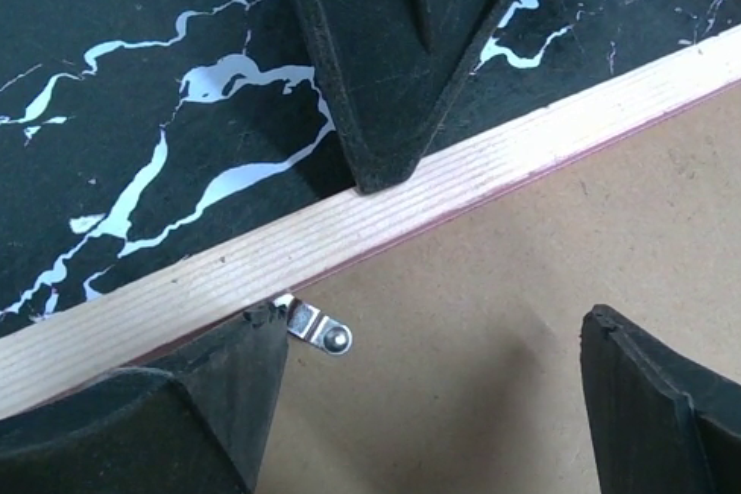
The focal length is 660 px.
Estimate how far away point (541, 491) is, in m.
0.163
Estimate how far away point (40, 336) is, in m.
0.138
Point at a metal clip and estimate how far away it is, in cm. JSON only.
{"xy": [312, 326], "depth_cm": 15.8}
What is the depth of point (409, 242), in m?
0.170
